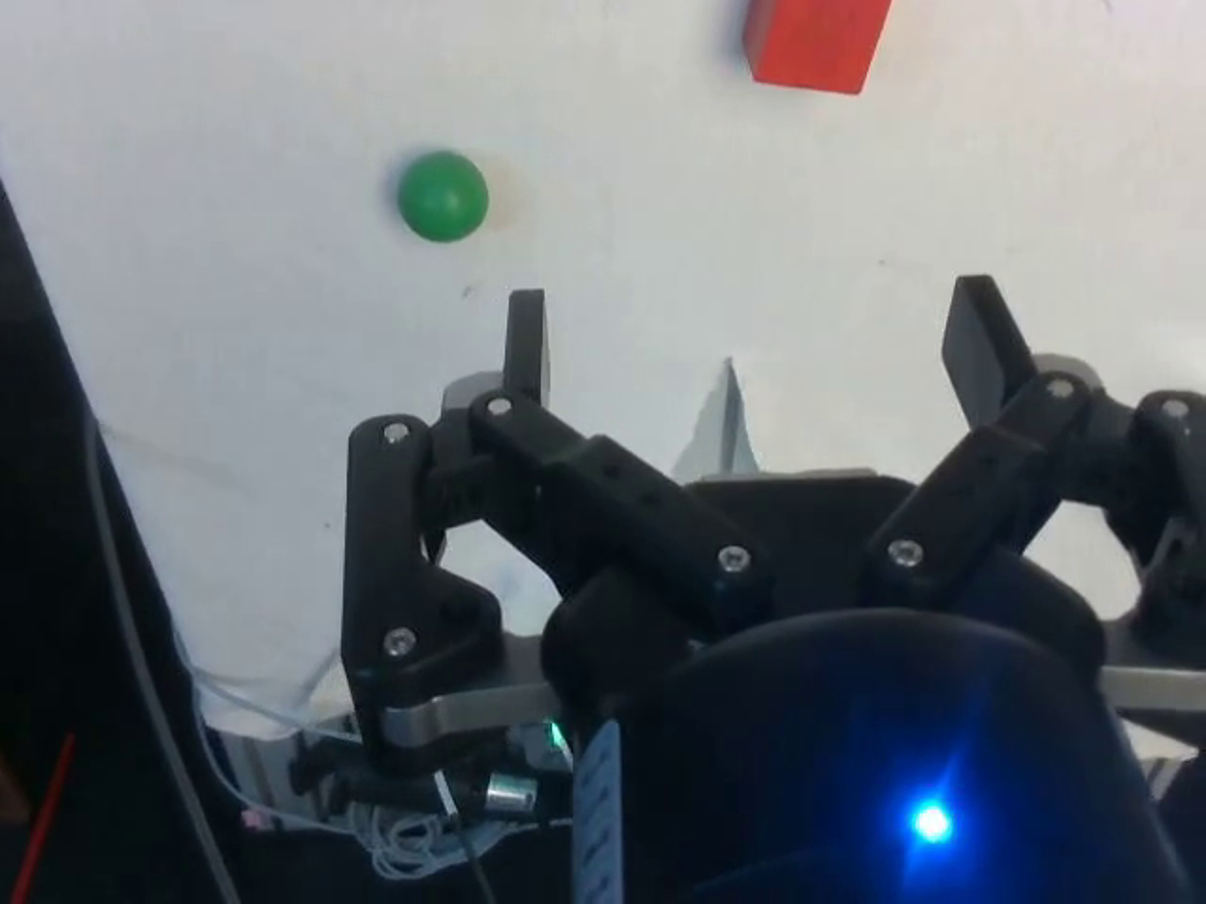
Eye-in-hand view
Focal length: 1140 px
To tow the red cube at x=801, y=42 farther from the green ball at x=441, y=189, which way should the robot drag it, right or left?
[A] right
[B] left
A

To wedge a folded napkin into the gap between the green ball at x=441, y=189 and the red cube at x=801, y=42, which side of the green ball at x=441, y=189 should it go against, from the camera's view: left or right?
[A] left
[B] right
B

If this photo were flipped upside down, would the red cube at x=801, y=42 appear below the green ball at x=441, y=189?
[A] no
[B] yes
B

